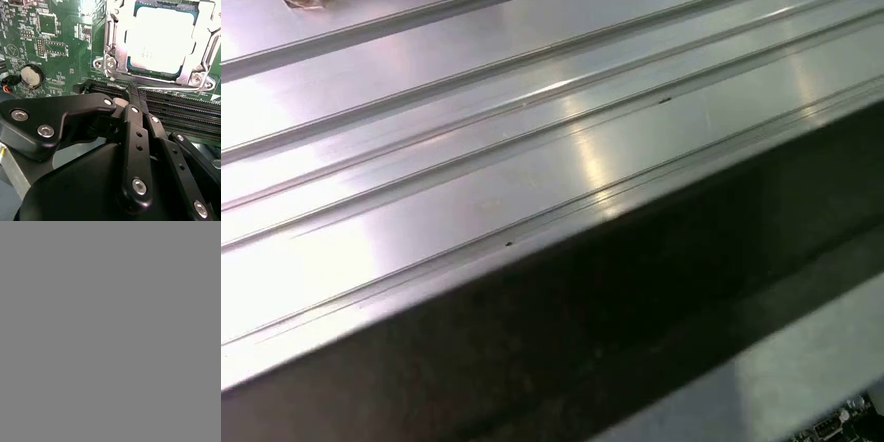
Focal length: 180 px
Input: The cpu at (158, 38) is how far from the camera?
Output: Around 12.9 centimeters.
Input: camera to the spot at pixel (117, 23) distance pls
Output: Estimated at 13.1 centimeters.
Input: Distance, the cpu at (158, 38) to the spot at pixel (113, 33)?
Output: About 3.4 centimeters apart.
